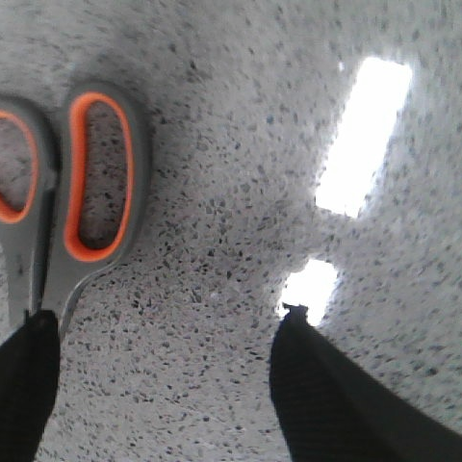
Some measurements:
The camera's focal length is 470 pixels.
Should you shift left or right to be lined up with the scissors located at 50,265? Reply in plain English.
Left, that's it.
